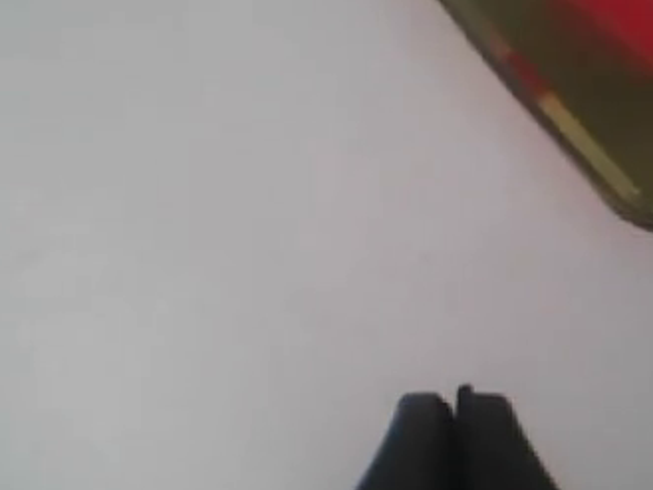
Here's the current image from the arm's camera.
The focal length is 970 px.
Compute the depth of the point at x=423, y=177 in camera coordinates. About 28.3cm
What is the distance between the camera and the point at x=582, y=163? About 27.9cm
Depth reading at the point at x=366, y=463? About 28.8cm
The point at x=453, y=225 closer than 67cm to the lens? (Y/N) Y
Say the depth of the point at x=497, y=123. About 28.1cm
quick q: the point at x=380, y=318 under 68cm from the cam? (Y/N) Y
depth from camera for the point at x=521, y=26 About 27.8cm
